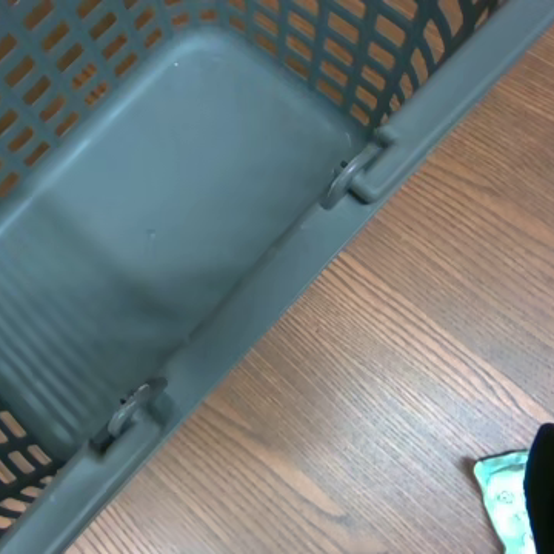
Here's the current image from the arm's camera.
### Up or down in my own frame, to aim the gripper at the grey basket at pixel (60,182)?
down

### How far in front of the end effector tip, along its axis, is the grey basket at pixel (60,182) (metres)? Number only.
0.371

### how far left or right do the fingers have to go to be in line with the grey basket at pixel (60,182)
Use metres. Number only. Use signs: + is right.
-0.155

